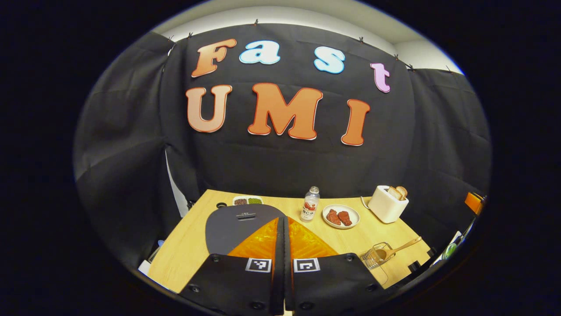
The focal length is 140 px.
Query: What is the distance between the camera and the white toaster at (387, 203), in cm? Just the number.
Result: 52.5
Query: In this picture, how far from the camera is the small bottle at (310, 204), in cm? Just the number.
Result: 55.1
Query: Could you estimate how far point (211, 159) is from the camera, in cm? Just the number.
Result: 78.1
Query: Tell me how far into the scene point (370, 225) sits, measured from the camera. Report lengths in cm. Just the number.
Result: 52.3
